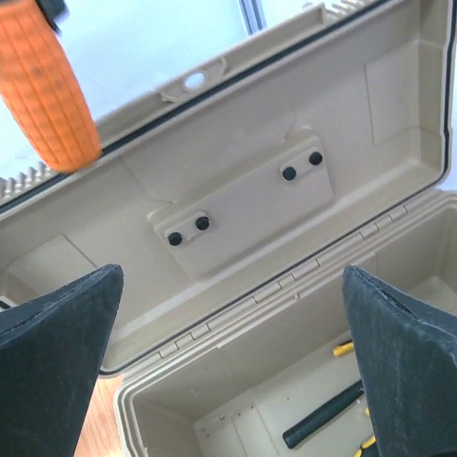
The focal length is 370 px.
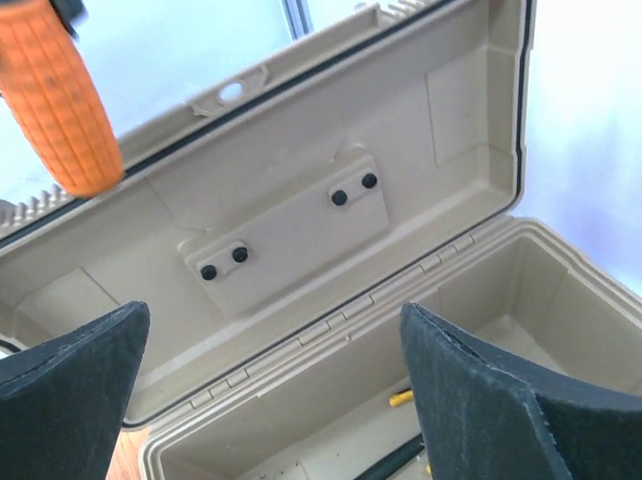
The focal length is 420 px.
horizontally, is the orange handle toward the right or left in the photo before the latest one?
left

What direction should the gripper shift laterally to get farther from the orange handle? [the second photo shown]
right

